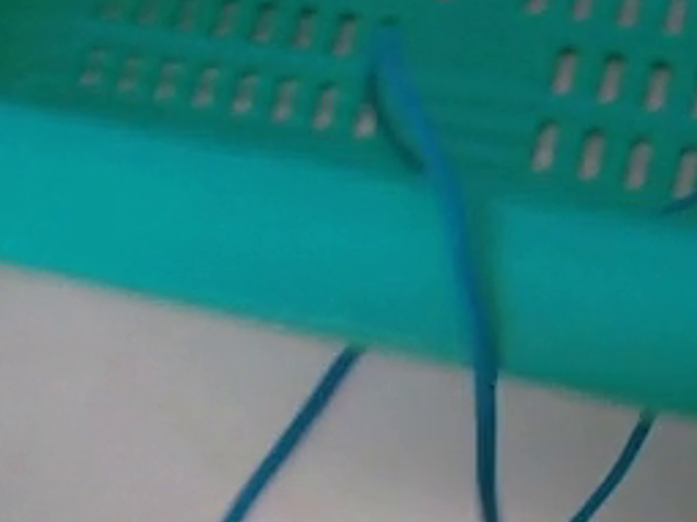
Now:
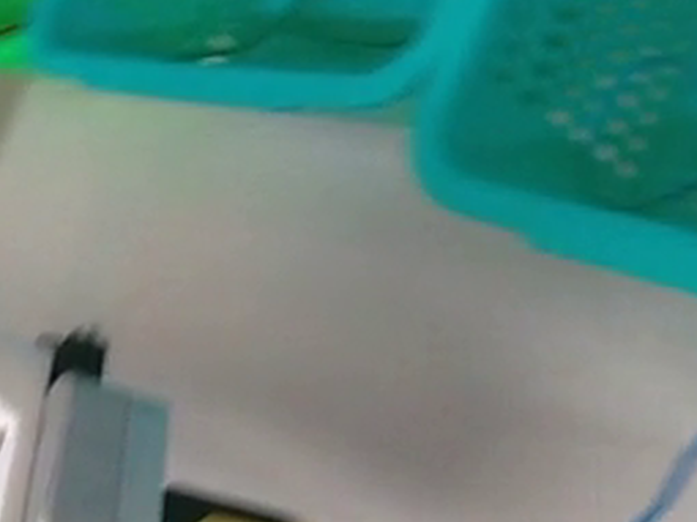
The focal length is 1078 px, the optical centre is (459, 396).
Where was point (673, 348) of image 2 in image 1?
[92, 341]
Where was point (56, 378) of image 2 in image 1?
moved
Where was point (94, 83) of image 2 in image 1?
out of view
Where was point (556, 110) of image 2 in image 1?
out of view
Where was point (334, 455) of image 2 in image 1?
out of view
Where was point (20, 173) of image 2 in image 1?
out of view
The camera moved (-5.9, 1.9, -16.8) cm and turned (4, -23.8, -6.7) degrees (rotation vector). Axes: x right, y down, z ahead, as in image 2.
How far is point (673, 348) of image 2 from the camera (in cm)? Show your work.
Same point in image 1: (92, 341)
Lens distortion: small
With the camera's turn undone = (92, 341) rotated by (-4, 23.8, 6.7) degrees = (557, 403)
Parallax in x = 557 − 673 = -116 px
Pixels from centre = 557 − 459 = 98 px
Depth = (focal length × move right − pixels from centre × move ahead) ÷ parallax = (1078 × (-5.9) − 98 × (-16.8)) ÷ (-116) = (-6360.2 − (-1646.4)) ÷ (-116) = -4713.8 ÷ (-116) = 40.6 cm
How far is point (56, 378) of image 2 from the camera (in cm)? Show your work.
Same point in image 1: it moved, so can't triangulate
Depth by eye ≈ 22.2 cm
